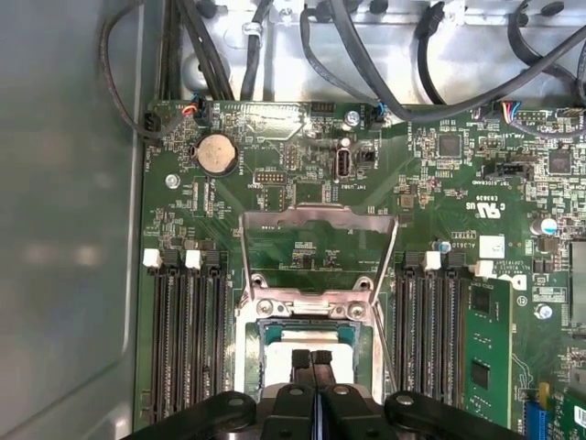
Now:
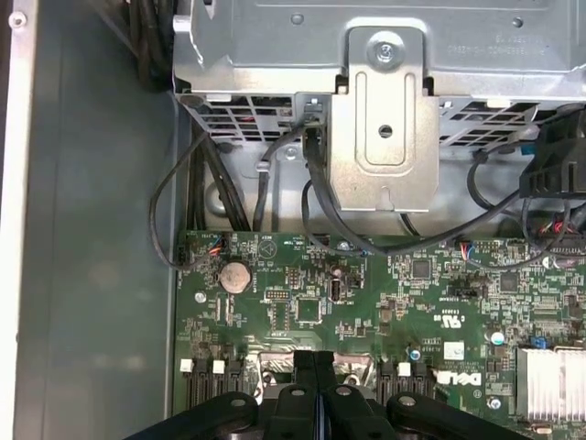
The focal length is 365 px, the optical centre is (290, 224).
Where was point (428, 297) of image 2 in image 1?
[458, 180]
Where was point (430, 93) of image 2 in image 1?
out of view
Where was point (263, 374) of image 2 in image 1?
[251, 277]
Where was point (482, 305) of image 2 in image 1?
[526, 190]
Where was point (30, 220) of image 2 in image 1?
out of view
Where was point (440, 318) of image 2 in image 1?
[475, 206]
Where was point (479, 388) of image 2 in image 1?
[524, 293]
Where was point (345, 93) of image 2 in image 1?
out of view
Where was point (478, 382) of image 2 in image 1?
[523, 286]
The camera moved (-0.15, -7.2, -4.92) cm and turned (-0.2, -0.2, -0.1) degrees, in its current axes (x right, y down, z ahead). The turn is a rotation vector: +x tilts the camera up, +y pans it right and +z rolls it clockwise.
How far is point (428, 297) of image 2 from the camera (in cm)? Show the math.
Match in image 1: (458, 180)
Lens distortion: small
Without the rotation = (458, 180) rotated by (0.2, 0.2, 0.1) degrees = (460, 179)
Parallax in y = 179 - 297 = -118 px
Pixels from centre = 179 - 224 = -45 px
Depth = (focal length * move down - pixels from centre * move ahead) / parallax = (365 * (-7.2) - (-45) * (-4.92)) / (-118) = (-2628 - 221.4) / (-118) = -2849.4 / (-118) = 24.1 cm
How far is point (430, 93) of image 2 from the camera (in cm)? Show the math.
Match in image 1: out of view, so can't triangulate
Depth: about 16.8 cm
